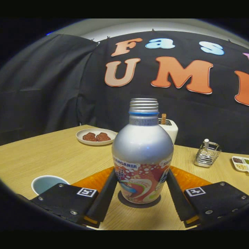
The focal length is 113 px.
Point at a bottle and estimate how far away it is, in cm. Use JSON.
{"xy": [143, 155], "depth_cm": 9.5}
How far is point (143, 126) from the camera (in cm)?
10.5
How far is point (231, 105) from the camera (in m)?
0.495
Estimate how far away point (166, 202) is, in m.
0.202
